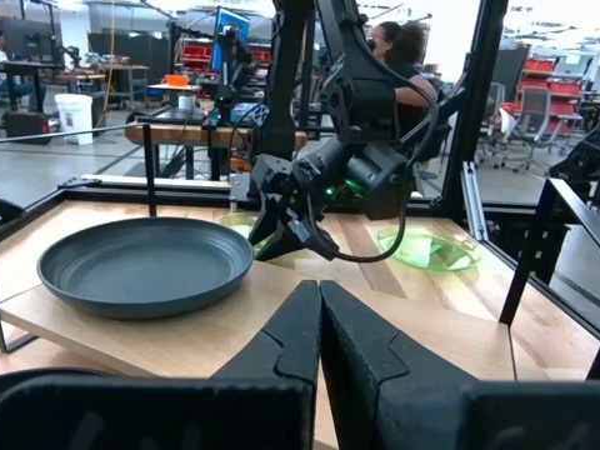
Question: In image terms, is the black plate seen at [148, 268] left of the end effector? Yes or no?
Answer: yes

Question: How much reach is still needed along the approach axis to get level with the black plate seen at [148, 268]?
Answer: 11.3 in

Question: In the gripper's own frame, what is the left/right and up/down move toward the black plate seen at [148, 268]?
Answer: left by 6.1 in, down by 5.0 in

